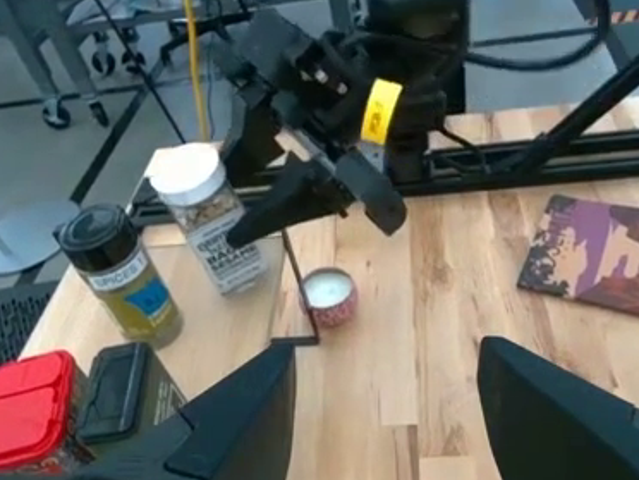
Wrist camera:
- nearest to cam (the surface at (335, 219)|the surface at (365, 401)): The surface at (365, 401).
- closer to camera (the surface at (447, 369) vs the surface at (30, 453)): The surface at (30, 453).
- the surface at (42, 327) range from camera: 45 cm.
- direct distance the surface at (365, 401)–the surface at (335, 219): 28 cm.
- the surface at (447, 369) to the surface at (419, 300) dist: 9 cm.
- the surface at (389, 334) distance from viewpoint: 57 cm.
- the surface at (419, 300) range from camera: 59 cm.
